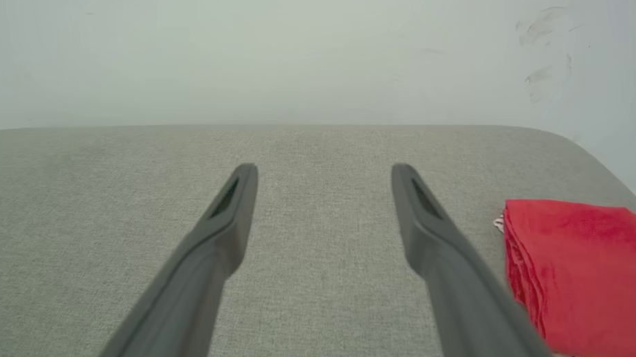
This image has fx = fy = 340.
Next: the spot near 623,281 or the point at 64,117, which is closer to the camera? Answer: The spot near 623,281
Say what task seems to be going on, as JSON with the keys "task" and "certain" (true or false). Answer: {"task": "folding or handling a piece of fabric", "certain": false}
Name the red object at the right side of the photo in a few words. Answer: a folded red cloth
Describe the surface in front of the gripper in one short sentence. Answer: It is a flat, grey, fabric-like surface next to a pale wall.
